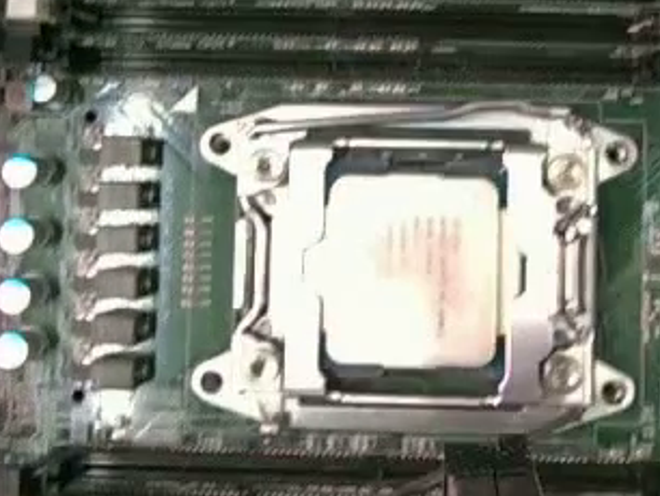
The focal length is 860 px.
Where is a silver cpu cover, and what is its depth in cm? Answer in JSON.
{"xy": [413, 249], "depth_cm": 19.4}
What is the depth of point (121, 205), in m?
0.20
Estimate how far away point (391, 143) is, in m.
0.20
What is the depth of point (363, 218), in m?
0.20
